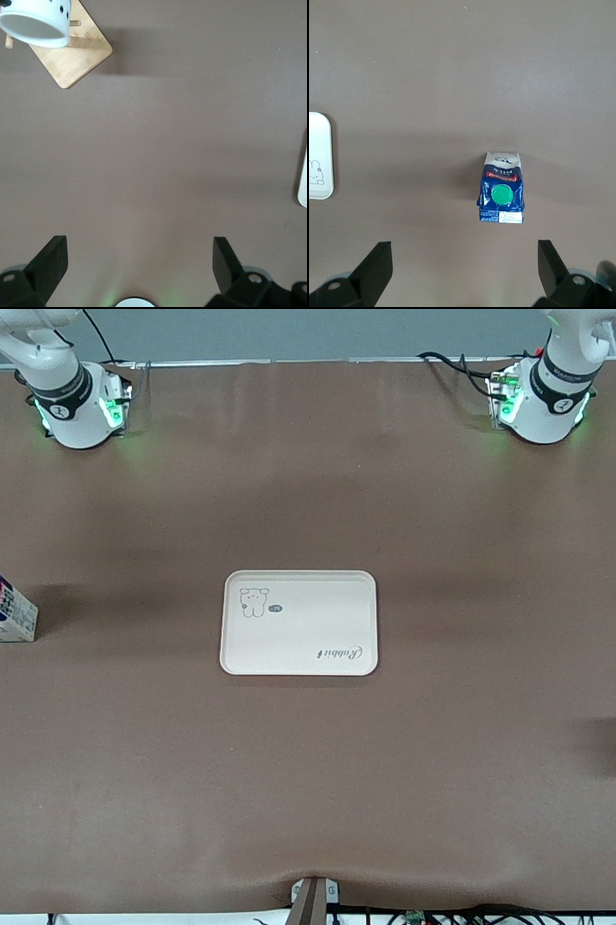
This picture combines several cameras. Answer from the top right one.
- Left/right offset of the milk at (501, 189) with respect to the end effector?
- 4.5 cm to the right
- how far ahead of the gripper tips is the milk at (501, 189) along its axis
- 22.9 cm
